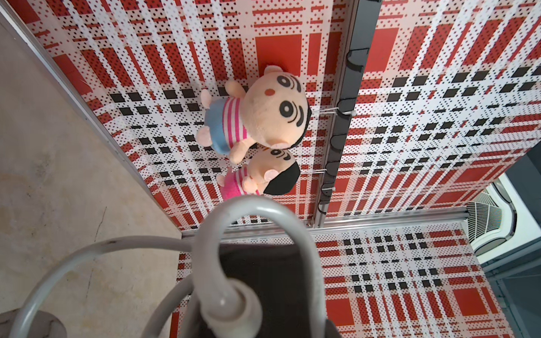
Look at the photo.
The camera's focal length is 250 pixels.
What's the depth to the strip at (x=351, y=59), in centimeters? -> 36.7 cm
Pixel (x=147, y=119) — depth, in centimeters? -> 52.8 cm
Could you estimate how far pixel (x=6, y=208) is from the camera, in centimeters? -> 28.7 cm
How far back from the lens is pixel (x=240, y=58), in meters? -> 0.430 m
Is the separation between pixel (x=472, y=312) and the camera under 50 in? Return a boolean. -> true
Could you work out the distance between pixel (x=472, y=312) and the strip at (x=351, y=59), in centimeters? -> 77.9 cm
